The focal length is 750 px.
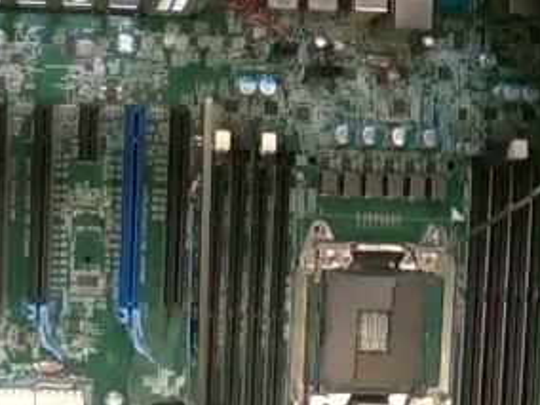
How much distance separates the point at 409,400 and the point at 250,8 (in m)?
0.198

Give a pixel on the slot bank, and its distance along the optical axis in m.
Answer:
[248, 291], 0.351 m

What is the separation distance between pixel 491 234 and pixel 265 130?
4.70 inches

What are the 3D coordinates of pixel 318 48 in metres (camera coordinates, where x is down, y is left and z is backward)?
(-0.070, -0.021, -0.351)

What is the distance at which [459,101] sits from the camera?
0.372m

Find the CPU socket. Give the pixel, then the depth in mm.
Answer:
[373,335], 365 mm

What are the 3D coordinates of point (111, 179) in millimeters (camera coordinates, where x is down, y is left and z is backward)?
(-10, 73, -336)

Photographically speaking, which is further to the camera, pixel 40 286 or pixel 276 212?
pixel 276 212

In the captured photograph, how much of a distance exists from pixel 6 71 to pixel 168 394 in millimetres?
166

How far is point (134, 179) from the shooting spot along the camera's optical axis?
33.8cm

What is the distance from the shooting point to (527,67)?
1.244 feet

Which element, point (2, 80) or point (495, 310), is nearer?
point (2, 80)

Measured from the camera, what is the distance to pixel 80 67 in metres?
0.333

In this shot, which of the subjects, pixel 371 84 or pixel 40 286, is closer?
pixel 40 286

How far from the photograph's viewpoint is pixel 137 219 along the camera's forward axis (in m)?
0.339

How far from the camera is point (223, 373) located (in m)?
0.349

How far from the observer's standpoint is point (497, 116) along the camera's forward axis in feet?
1.234

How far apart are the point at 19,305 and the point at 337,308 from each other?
14.7 centimetres

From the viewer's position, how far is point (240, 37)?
34.8 cm
